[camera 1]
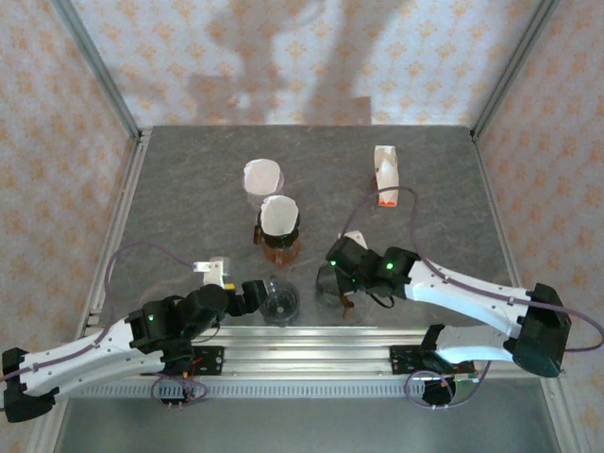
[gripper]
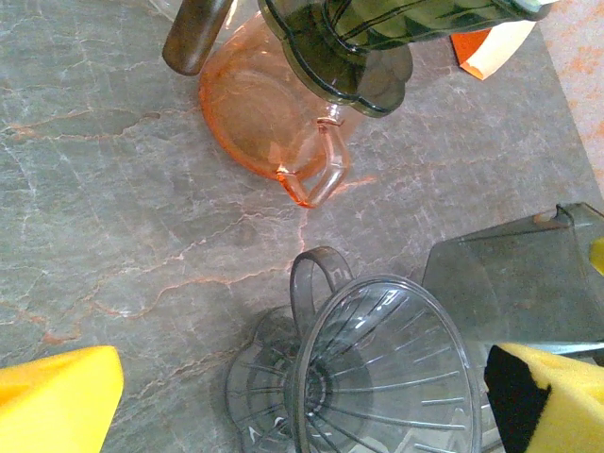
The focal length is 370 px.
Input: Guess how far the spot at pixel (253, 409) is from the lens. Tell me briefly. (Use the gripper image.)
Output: About 20.1 cm from the camera.
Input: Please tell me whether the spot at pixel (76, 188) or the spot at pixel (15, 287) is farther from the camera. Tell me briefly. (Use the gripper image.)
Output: The spot at pixel (76, 188) is the farther one.
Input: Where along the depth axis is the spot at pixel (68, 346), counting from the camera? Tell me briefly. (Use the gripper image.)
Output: Somewhere near 16.5 cm.
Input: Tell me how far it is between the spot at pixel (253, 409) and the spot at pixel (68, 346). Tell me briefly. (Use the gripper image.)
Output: They're about 9.8 cm apart.
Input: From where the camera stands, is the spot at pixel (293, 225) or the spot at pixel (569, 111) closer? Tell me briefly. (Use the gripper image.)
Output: The spot at pixel (293, 225), I think.
